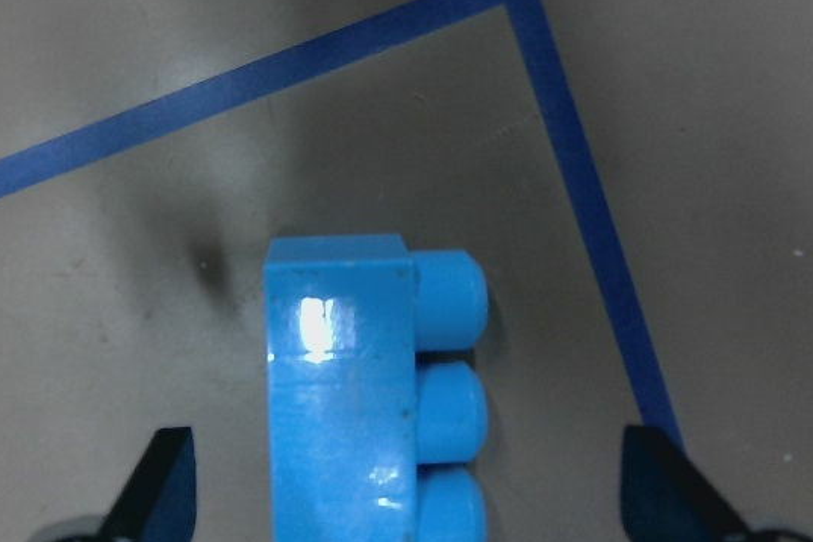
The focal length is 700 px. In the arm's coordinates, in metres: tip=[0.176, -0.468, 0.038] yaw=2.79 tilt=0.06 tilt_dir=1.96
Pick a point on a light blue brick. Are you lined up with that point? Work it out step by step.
Light blue brick: pixel (341, 412)
Where the gripper would land: (405, 409)
Error right in the image ≈ -0.016 m
Error up in the image ≈ 0.000 m
Image right, in the arm's axes = (cos(yaw), sin(yaw)) = (cos(2.79), sin(2.79)) = (-0.939, 0.344)
Image up, in the arm's axes = (-sin(yaw), cos(yaw)) = (-0.344, -0.939)
Move = error right · image right + error up · image up = -0.016 · (-0.939, 0.344) + 0.000 · (-0.344, -0.939) = (0.015, -0.006) m
Goal = tip + move = (0.176, -0.468) + (0.015, -0.006) = (0.191, -0.474) m
Length of the move = √(0.015² + (-0.006)²) = 0.016 m
Lined up (within 0.02 m)? 0.016 < 0.02, so yes
